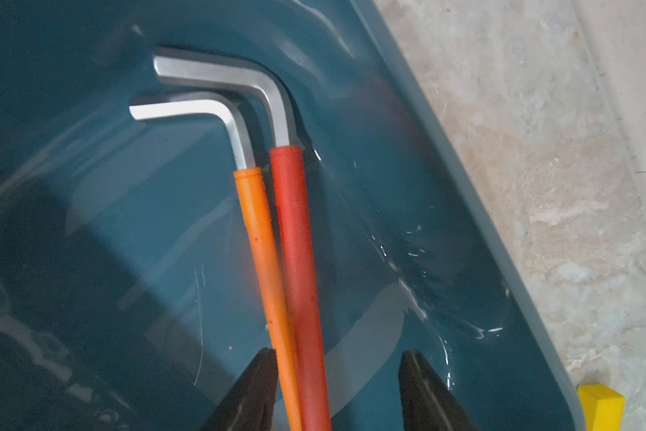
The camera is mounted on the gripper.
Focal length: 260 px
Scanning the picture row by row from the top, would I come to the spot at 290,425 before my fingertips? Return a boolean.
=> false
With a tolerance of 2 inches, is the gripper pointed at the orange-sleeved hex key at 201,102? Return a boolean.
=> false
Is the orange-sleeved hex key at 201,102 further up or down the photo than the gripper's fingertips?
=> up
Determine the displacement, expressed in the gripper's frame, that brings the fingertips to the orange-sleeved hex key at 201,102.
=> left by 2.1 inches, up by 3.0 inches, forward by 1.7 inches
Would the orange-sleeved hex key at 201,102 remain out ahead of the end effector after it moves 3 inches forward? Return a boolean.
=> false
